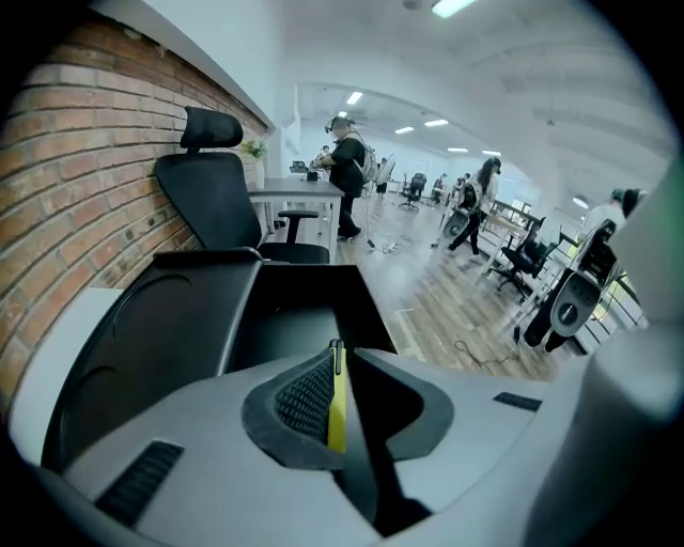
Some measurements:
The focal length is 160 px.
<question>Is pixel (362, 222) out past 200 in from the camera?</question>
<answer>No</answer>
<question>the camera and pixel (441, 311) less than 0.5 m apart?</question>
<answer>No</answer>
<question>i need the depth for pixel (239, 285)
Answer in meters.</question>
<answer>About 0.128 m</answer>
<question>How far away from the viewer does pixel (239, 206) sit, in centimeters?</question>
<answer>About 76.3 cm</answer>
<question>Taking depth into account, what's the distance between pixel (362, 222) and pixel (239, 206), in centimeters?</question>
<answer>About 251.8 cm</answer>
